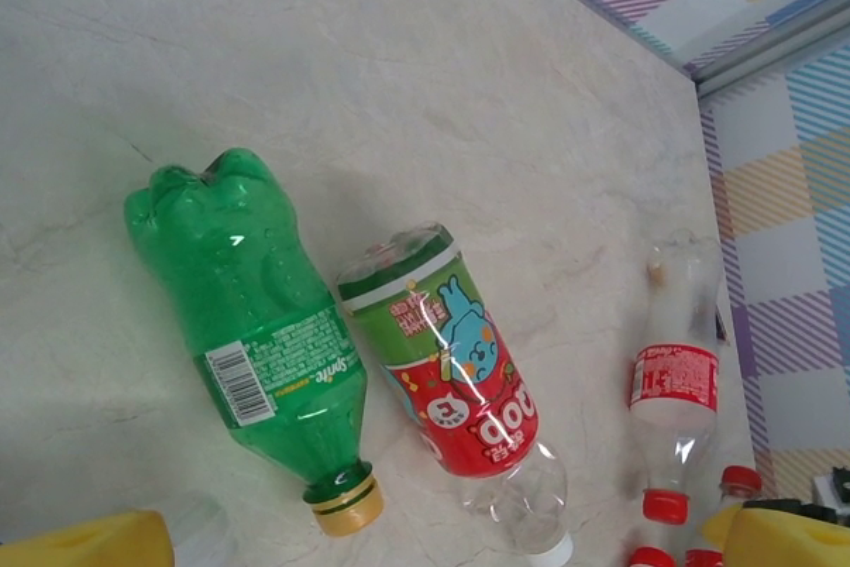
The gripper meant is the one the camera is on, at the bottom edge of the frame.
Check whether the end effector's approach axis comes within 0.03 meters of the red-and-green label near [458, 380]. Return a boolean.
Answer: false
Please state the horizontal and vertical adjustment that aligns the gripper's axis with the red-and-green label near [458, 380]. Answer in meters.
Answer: 0.007 meters right, then 0.061 meters down
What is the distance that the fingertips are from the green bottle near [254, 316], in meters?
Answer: 0.138 meters
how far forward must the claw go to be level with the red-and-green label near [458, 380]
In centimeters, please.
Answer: 15.4 centimeters
